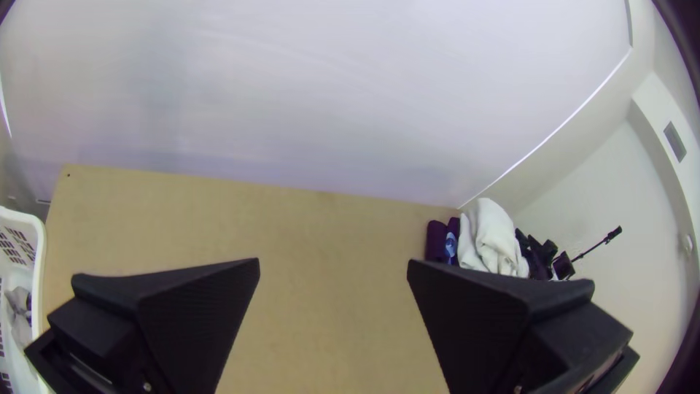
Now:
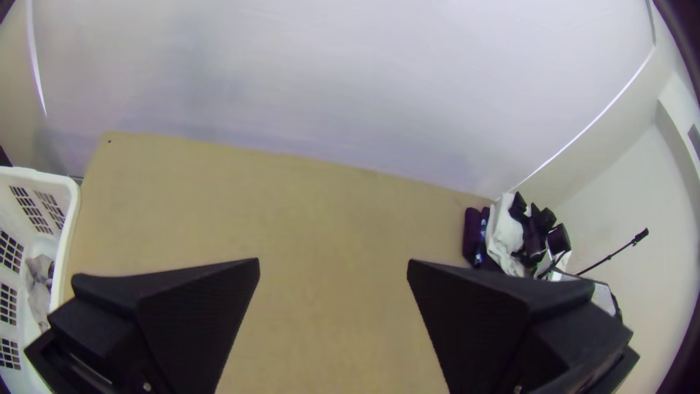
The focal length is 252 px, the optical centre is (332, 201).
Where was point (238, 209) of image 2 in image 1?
[193, 243]
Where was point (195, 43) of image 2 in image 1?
[145, 70]
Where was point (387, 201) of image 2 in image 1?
[344, 223]
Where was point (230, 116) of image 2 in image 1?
[185, 141]
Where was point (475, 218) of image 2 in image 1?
[438, 232]
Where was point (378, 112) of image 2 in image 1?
[333, 131]
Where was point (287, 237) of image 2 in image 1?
hidden
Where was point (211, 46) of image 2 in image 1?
[161, 72]
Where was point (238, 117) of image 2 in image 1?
[192, 142]
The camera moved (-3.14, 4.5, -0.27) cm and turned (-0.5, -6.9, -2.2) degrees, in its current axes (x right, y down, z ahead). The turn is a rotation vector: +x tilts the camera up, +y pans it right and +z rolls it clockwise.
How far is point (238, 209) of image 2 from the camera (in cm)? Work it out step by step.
Match in image 1: (193, 243)
Lens distortion: too large to triangulate
Depth by eye ≈ 39.6 cm
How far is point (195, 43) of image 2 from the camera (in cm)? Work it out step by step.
Match in image 1: (145, 70)
Lens distortion: too large to triangulate
Depth by eye ≈ 34.9 cm
